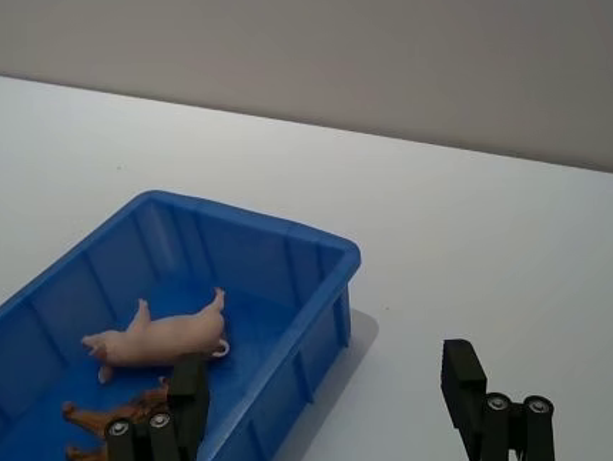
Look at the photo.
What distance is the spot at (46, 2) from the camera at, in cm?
71.0 cm
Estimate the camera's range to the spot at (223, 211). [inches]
15.0 in
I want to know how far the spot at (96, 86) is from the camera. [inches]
30.0 in
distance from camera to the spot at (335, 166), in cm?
53.9 cm
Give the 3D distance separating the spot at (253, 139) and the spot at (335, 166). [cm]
11.2 cm
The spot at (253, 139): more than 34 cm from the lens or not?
yep
